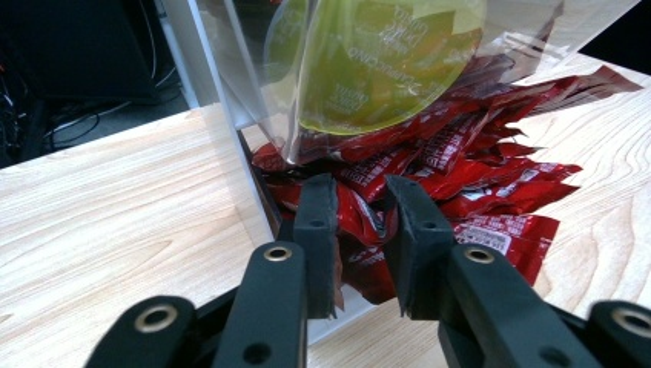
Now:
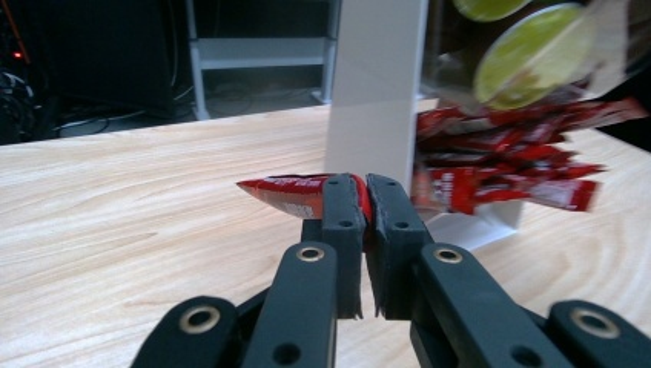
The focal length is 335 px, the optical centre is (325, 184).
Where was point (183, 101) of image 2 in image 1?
[169, 84]
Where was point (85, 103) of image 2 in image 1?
[72, 102]
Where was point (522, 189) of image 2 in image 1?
hidden
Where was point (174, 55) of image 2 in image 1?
[148, 37]
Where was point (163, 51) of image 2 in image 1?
[131, 35]
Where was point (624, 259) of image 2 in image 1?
[632, 265]
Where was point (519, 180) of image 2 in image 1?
hidden
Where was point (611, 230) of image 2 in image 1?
[618, 218]
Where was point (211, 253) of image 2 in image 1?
[73, 335]
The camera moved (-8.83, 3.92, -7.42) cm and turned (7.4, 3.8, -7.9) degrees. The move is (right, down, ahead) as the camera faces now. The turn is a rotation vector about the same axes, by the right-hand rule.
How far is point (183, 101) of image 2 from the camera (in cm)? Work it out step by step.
In image 1: (169, 84)
Lens distortion: small
With the camera's turn undone = (169, 84) rotated by (-7.4, -3.8, 7.9) degrees = (159, 105)
Disparity in x = 159 - 183 = -24 px
Pixels from centre = 159 - 325 = -166 px
Depth = (focal length * move right - pixels from centre * move ahead) / disparity = (335 * (-8.83) - (-166) * (-7.42)) / (-24) = (-2958.05 - 1231.72) / (-24) = -4189.77 / (-24) = 174.6 cm
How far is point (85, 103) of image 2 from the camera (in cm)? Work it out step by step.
In image 1: (72, 102)
Lens distortion: small
With the camera's turn undone = (72, 102) rotated by (-7.4, -3.8, 7.9) degrees = (55, 108)
Disparity in x = 55 - 85 = -30 px
Pixels from centre = 55 - 325 = -270 px
Depth = (focal length * move right - pixels from centre * move ahead) / disparity = (335 * (-8.83) - (-270) * (-7.42)) / (-30) = (-2958.05 - 2003.4) / (-30) = -4961.45 / (-30) = 165.4 cm
